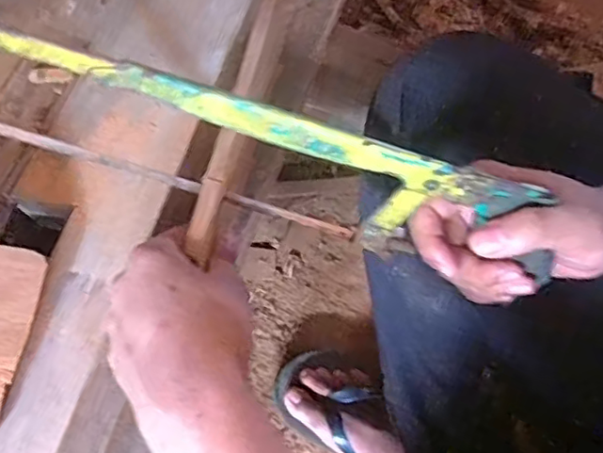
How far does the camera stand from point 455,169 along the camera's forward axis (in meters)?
0.308

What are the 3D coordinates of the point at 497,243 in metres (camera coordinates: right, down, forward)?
(0.097, 0.008, 0.311)

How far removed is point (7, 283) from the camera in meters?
0.355

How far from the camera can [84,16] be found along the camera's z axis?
0.501 m

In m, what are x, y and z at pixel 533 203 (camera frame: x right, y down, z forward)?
(0.115, -0.012, 0.311)

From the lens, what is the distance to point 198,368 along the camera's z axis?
10.78 inches

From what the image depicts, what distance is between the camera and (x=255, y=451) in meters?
0.261

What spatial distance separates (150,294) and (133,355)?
32mm

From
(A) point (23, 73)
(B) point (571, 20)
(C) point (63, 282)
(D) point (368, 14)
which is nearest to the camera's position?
(C) point (63, 282)

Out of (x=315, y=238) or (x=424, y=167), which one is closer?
(x=424, y=167)

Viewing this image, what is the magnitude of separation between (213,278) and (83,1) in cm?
32.6

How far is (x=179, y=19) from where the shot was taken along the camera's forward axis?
48.7 centimetres

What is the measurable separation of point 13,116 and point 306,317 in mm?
435

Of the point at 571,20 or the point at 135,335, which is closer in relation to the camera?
the point at 135,335

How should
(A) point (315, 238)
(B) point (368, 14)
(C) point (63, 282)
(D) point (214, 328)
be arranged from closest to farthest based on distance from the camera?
(D) point (214, 328) → (C) point (63, 282) → (A) point (315, 238) → (B) point (368, 14)

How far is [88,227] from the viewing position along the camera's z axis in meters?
0.393

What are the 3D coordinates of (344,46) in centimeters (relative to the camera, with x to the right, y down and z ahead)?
(4.2, -17.9, 59.8)

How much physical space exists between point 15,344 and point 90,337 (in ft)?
0.150

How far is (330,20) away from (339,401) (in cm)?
39.7

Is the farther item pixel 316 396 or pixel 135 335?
pixel 316 396

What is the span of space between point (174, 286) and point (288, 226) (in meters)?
0.473

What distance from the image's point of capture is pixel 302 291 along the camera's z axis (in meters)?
0.766

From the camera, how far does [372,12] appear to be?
0.919 m
